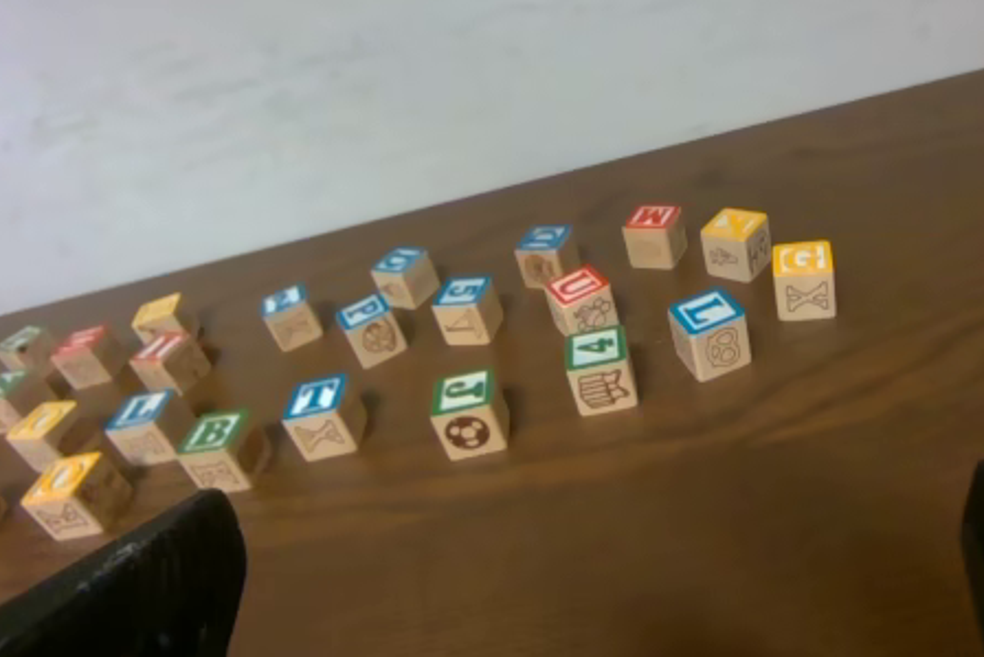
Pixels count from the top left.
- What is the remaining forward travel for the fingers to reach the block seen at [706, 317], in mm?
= 240
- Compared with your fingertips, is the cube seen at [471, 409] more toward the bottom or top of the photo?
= top
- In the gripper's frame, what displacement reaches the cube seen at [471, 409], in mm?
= 55 left, 123 down, 209 forward
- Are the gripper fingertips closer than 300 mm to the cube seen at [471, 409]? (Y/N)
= Y
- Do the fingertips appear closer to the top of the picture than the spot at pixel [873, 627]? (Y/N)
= Y
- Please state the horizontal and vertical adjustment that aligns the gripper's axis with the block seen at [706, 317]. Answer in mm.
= 58 right, 90 down
